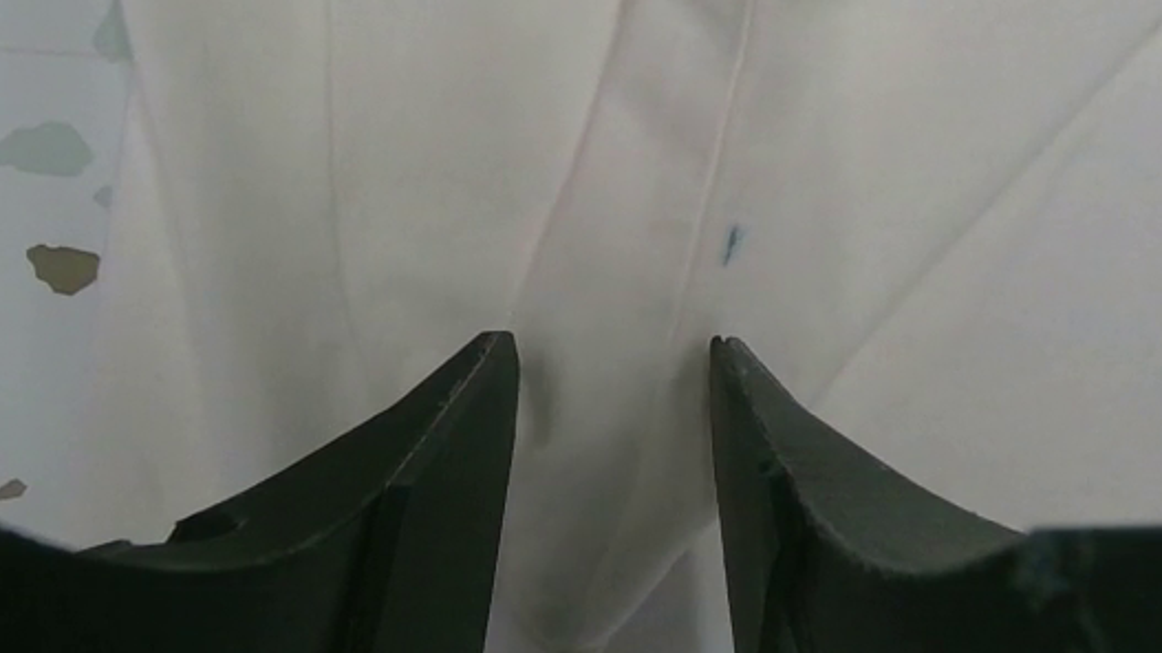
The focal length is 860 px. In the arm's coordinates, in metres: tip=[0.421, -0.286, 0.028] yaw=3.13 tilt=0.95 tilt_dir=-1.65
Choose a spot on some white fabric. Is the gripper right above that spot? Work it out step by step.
White fabric: at (616, 16)
Going straight down, the gripper lands at: (607, 348)
Gap right in the picture ≈ 0.001 m
Gap up in the picture ≈ 0.064 m
Picture right, in the arm's axes = (cos(yaw), sin(yaw)) = (cos(3.13), sin(3.13)) = (-1.000, 0.012)
Picture up, in the arm's axes = (-sin(yaw), cos(yaw)) = (-0.012, -1.000)
Move = gap right × picture right + gap up × picture up = 0.001 × (-1.000, 0.012) + 0.064 × (-0.012, -1.000) = (-0.002, -0.064) m
Target = tip + move = (0.421, -0.286) + (-0.002, -0.064) = (0.419, -0.350) m
Distance to move = √((-0.002)² + (-0.064)²) = 0.064 m
Lined up (within 0.02 m)? 0.064 ≥ 0.02, so no
